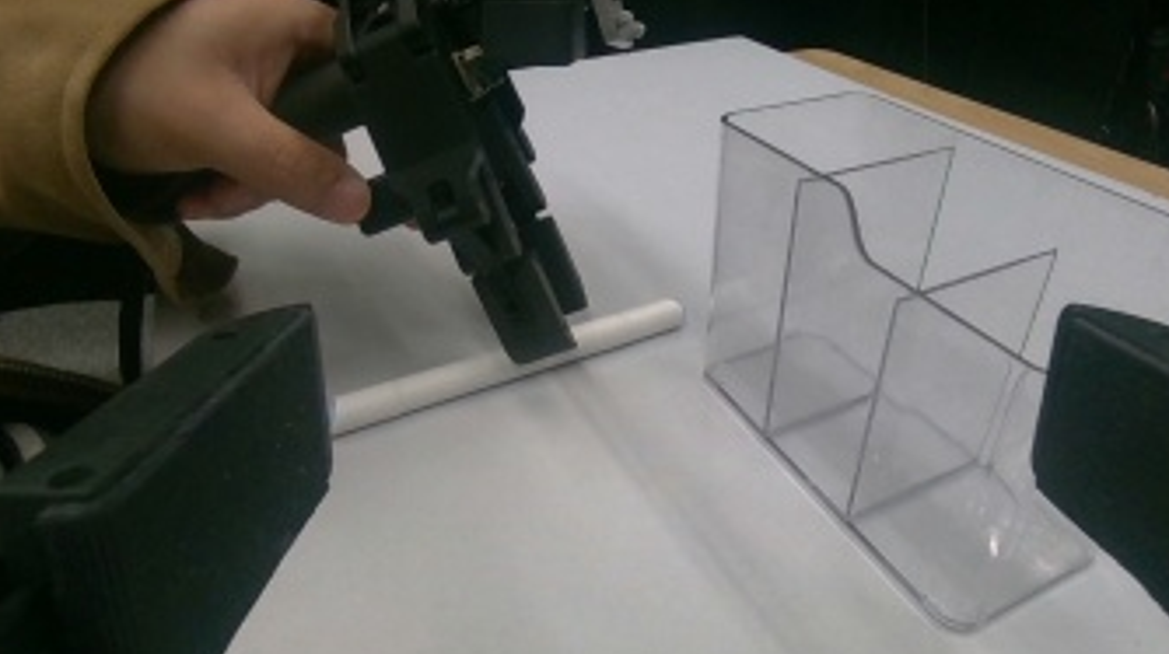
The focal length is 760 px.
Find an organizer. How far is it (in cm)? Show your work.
Pixel: (911, 250)
Endpoints: (819, 502), (1009, 148)
Apparent size = sqrt((1009 - 819)^2 + (502 - 148)^2) = 402 px
Physical size: about 11.7 cm
Depth = focal length * physical size / apparent size = 760 * 11.7 / 402 = 22.1 cm
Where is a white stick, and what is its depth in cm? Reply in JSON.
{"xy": [372, 403], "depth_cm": 25.9}
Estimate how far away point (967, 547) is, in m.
0.18
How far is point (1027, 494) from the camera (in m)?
0.17
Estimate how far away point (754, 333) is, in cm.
24.5
